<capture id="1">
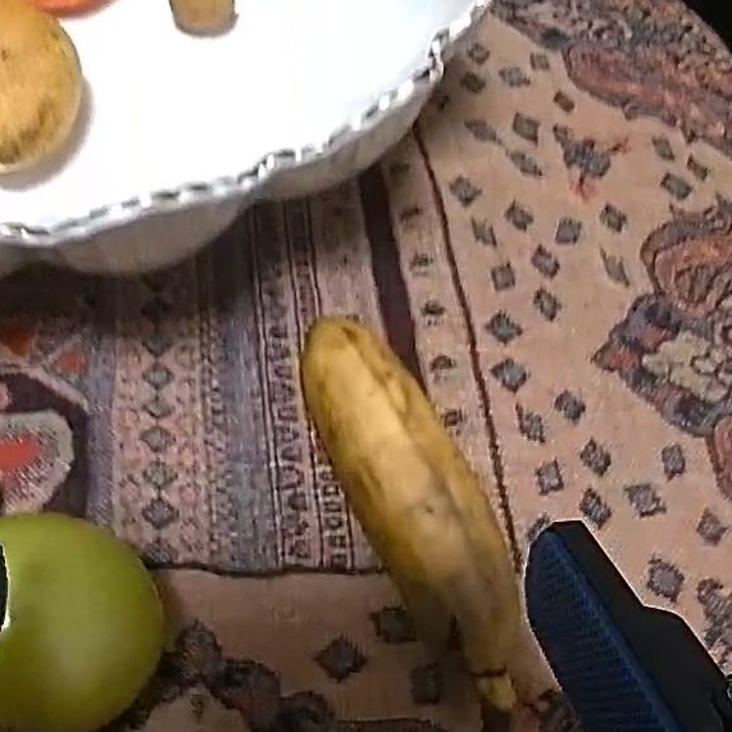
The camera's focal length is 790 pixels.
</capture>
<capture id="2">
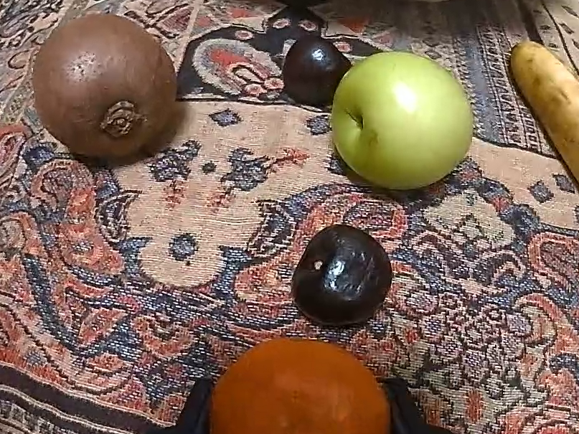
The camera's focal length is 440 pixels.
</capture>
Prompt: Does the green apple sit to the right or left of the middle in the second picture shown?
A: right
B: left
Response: A

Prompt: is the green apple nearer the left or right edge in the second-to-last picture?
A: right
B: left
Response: B

